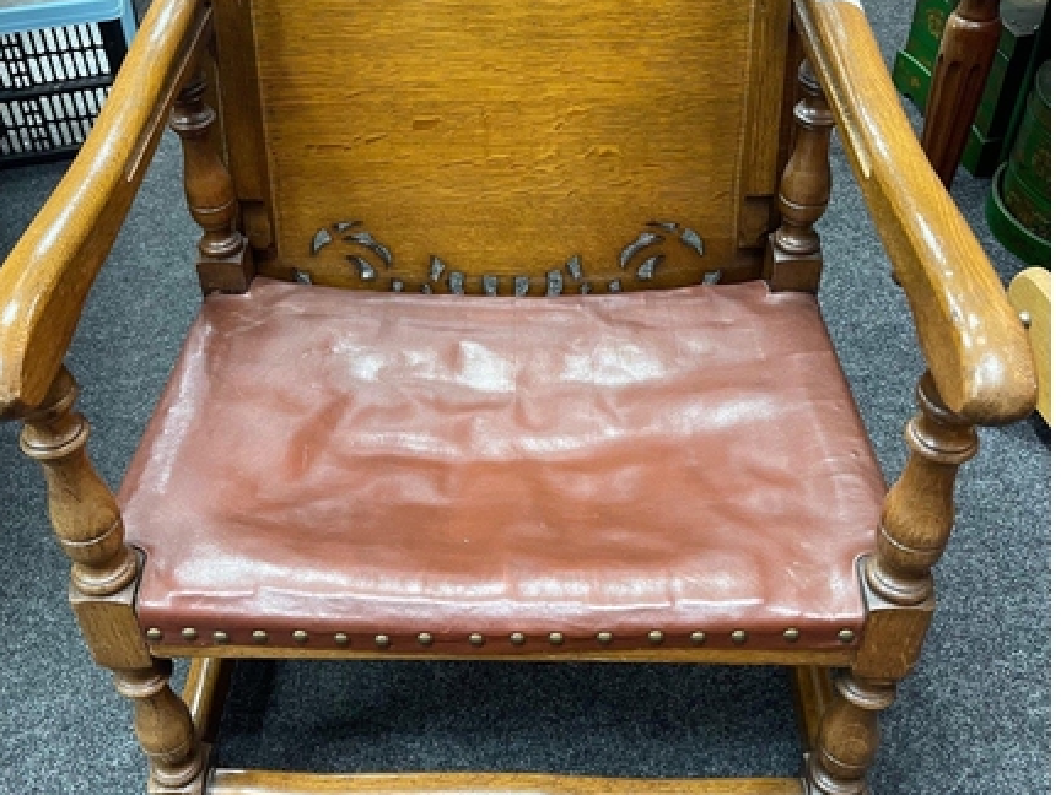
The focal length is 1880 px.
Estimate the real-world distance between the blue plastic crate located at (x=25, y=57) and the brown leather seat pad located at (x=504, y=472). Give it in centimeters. 105.5
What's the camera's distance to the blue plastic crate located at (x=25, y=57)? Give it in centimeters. 219.4
